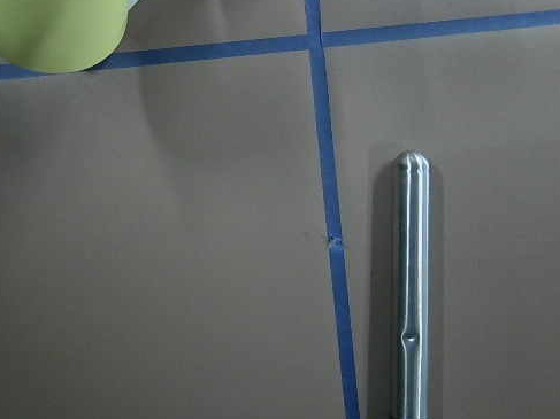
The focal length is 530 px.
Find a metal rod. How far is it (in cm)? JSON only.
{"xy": [409, 402], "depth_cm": 34.0}
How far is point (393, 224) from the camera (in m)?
0.348
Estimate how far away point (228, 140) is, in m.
0.350
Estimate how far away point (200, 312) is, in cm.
35.5
